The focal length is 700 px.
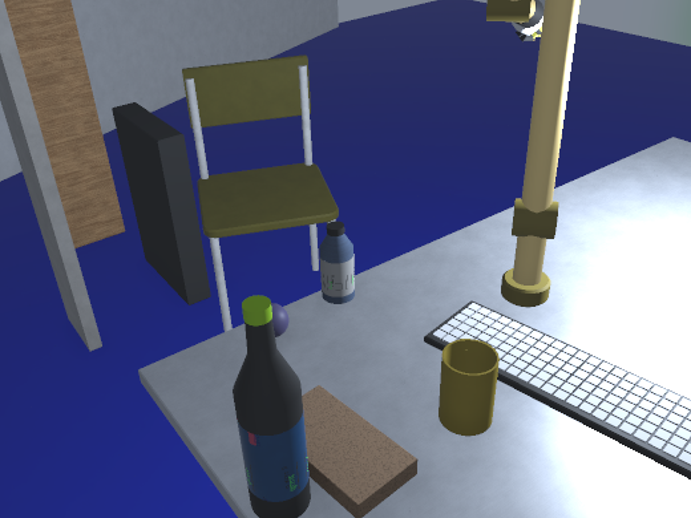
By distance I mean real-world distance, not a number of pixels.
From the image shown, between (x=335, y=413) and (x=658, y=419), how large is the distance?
42.9 centimetres

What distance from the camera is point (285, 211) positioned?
89.08 inches

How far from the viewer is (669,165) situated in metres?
1.64

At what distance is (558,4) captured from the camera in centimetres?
98.7

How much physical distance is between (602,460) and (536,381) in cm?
14.4

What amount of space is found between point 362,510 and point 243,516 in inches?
5.78

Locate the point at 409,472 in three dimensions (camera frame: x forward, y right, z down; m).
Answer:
(0.881, 0.081, 0.269)

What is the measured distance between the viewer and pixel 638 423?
0.94 metres

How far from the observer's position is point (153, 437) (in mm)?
2060

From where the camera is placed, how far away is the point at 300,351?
1112 mm

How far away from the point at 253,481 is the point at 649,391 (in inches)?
22.39

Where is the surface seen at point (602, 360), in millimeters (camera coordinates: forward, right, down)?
(1054, 380, 151)

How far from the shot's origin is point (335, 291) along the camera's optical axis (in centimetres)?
120.4

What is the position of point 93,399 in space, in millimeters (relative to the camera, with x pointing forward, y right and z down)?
(2207, -808, 450)

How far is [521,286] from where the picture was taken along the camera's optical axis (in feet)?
3.89

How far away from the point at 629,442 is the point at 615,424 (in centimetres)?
2.9

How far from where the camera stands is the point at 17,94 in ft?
6.31

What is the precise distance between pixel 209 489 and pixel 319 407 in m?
1.08
